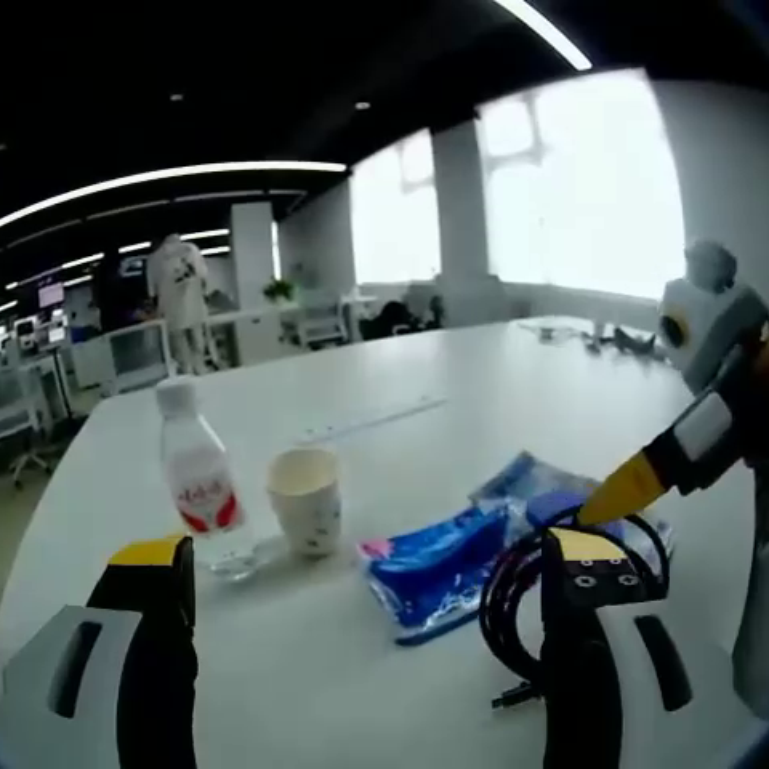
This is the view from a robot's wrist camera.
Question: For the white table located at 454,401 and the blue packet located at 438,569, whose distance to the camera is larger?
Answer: The white table

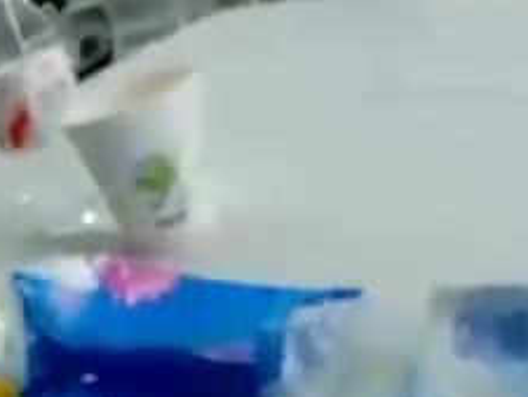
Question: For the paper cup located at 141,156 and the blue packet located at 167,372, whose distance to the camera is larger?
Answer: The paper cup

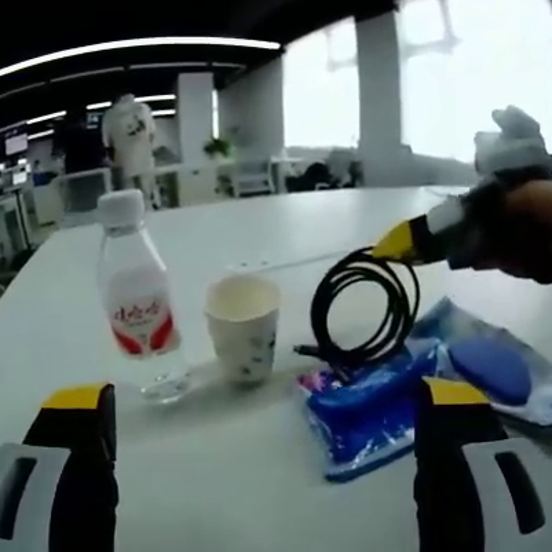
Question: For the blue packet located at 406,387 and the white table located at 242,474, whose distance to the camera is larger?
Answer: The blue packet

